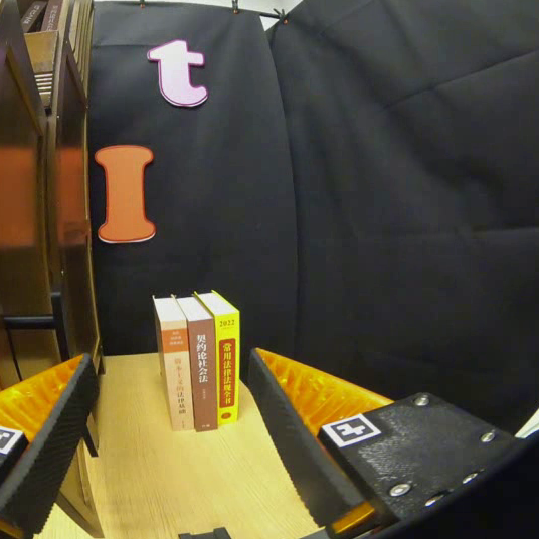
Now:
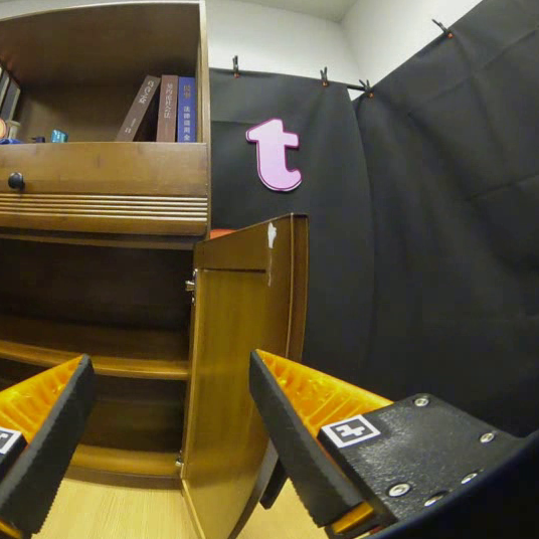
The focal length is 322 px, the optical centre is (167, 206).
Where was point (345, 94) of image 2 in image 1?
[257, 20]
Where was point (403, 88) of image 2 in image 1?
[315, 11]
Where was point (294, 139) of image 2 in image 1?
[198, 58]
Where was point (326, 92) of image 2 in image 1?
[236, 18]
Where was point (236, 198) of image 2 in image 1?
[138, 113]
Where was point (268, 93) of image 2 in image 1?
[174, 19]
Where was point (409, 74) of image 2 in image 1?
out of view
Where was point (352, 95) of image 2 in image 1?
[266, 21]
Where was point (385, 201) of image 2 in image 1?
[301, 117]
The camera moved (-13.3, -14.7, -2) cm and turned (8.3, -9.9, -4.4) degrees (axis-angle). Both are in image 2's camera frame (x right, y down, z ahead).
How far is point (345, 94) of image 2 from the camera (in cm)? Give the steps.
In image 1: (257, 20)
Lens distortion: too large to triangulate
Depth ≈ 119.7 cm
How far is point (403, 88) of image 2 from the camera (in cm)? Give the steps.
In image 1: (315, 11)
Lens distortion: too large to triangulate
Depth ≈ 92.5 cm
